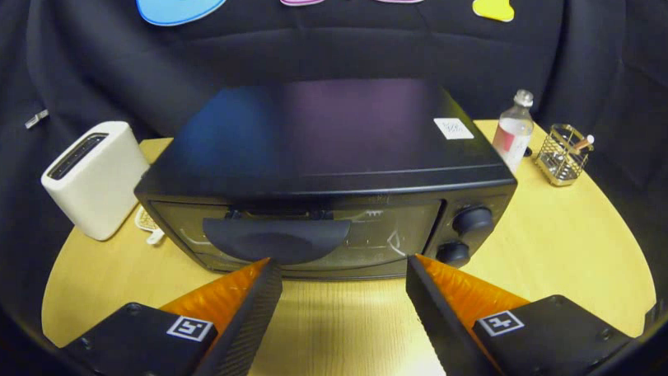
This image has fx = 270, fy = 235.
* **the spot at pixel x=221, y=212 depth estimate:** 19.1cm
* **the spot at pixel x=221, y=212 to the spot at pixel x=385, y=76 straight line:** 68.6cm
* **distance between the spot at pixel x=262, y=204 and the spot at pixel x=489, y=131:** 55.9cm
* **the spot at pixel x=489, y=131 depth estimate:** 53.3cm
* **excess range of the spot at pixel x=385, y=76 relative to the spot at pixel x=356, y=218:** 51.3cm
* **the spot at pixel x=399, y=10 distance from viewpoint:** 54.9cm
